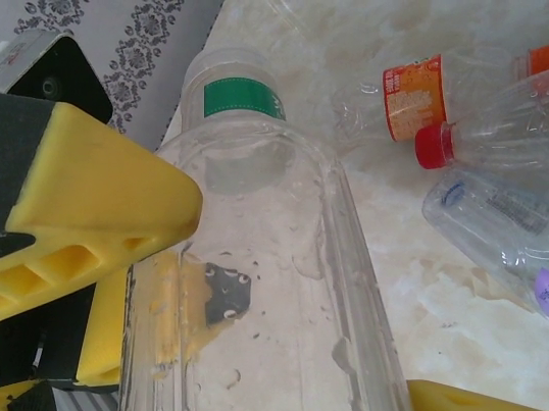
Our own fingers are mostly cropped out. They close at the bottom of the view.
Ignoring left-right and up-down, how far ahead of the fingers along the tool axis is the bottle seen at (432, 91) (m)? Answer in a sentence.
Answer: For the fingertips to be even with the bottle seen at (432, 91), the arm must advance 0.244 m.
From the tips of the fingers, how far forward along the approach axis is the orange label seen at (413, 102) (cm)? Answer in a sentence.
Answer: The forward distance from the fingertips along the gripper's pointing direction to the orange label seen at (413, 102) is 25.0 cm.
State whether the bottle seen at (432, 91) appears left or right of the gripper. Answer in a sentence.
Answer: To grasp the bottle seen at (432, 91), the jaws have to slide right.
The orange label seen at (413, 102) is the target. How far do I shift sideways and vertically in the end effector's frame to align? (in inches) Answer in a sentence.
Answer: In the gripper's own frame, pointing the fingers straight at the orange label seen at (413, 102) calls for a shift of 5.7 in right and 1.6 in up.
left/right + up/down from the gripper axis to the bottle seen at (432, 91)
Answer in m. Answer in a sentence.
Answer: To line the gripper up with the bottle seen at (432, 91) in its own frame, it should move 0.154 m right and 0.050 m up.
